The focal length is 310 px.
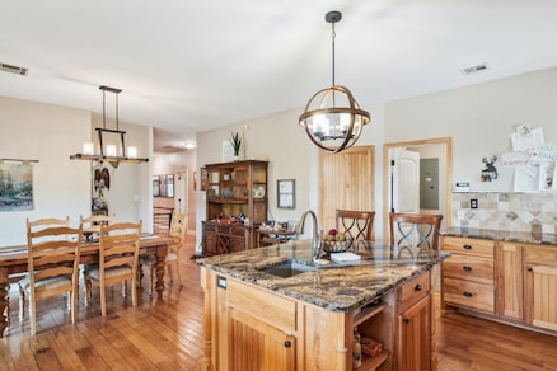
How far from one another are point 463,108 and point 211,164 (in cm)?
431

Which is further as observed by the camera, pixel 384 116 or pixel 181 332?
pixel 384 116

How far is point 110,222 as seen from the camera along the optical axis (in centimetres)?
458

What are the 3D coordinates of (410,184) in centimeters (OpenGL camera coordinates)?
(243, 1, -549)

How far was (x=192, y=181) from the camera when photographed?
9308 mm

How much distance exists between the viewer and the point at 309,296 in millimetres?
1385

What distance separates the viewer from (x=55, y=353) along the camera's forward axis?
2601 mm

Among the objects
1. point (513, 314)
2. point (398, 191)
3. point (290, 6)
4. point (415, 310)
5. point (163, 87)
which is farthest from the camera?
point (398, 191)

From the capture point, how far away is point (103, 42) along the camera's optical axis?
2791mm

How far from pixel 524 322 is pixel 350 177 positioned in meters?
2.60

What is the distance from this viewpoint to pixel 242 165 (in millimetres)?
5575

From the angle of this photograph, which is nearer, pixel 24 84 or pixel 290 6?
pixel 290 6

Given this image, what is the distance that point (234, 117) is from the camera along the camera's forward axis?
18.5 ft

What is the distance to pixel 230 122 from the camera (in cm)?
609

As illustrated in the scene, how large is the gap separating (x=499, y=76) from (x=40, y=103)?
20.1 feet

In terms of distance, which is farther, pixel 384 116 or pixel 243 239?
pixel 243 239

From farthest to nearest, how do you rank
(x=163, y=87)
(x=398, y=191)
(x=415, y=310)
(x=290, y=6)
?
(x=398, y=191), (x=163, y=87), (x=290, y=6), (x=415, y=310)

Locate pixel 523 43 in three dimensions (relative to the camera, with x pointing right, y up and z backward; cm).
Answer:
(214, 123, -258)

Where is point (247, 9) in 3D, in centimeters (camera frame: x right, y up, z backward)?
(-21, 126, -224)

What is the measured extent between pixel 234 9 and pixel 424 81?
2.40m

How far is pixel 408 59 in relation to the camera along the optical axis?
2.96 meters

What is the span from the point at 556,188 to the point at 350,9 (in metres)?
2.74

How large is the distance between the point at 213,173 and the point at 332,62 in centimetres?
382
